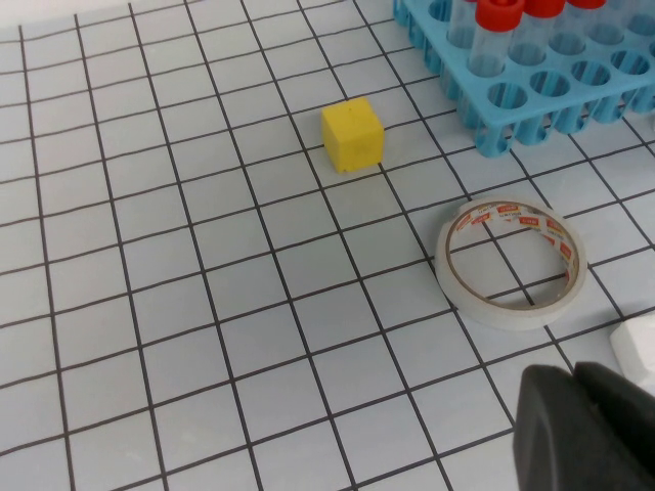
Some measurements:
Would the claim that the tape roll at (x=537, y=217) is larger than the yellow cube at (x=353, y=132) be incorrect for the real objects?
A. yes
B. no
B. no
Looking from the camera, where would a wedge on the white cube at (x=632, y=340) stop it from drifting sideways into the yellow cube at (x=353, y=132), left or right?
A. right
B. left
B. left
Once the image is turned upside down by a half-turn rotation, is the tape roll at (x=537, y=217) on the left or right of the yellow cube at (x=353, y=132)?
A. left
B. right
A. left
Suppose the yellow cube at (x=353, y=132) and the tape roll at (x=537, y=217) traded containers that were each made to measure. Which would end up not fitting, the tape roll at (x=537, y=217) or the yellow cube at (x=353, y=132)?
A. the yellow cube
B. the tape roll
B. the tape roll
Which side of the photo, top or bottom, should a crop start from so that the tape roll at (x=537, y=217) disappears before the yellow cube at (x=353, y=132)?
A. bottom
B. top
A. bottom
